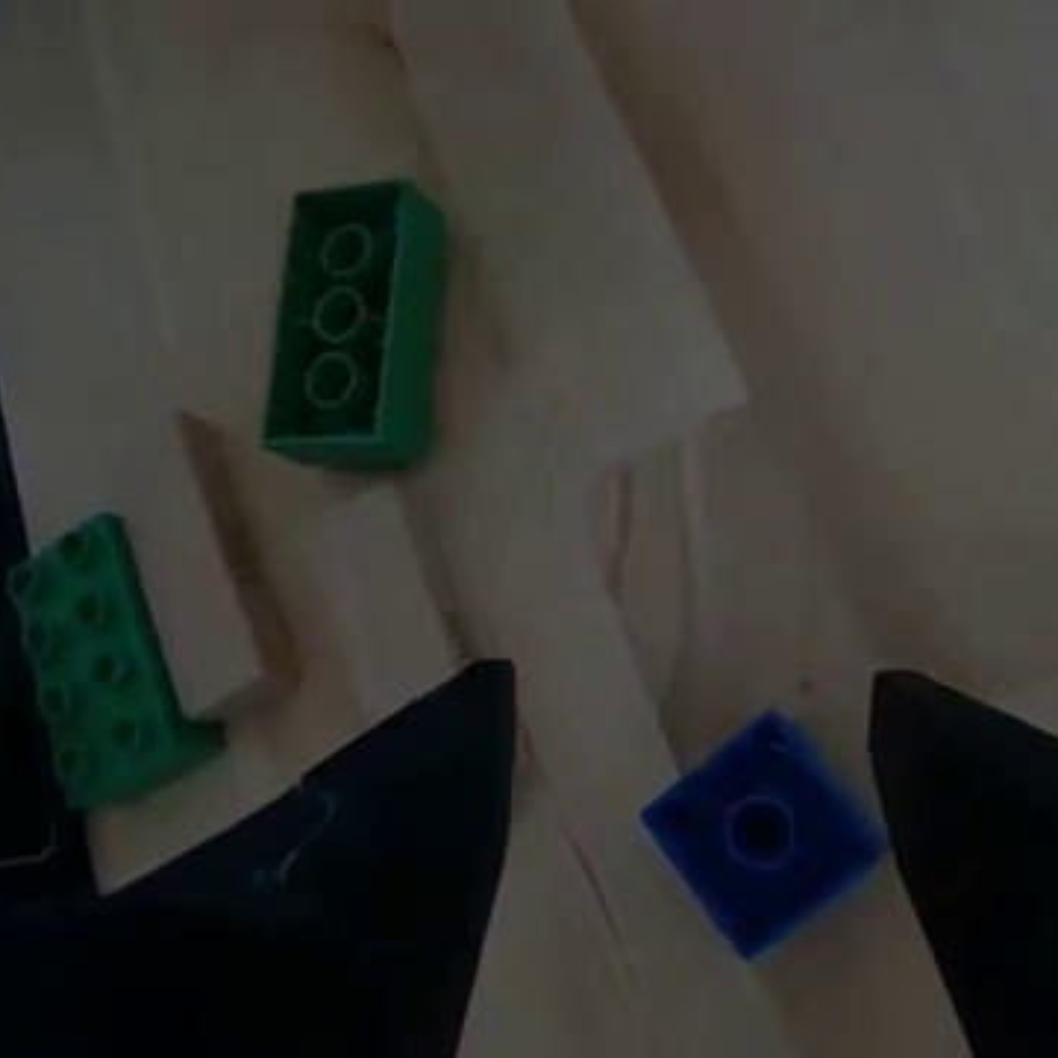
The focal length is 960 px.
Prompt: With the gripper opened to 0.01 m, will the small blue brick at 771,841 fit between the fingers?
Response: No

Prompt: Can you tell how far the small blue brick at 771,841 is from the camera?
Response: 17.3 cm

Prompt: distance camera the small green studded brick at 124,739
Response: 21.9 cm

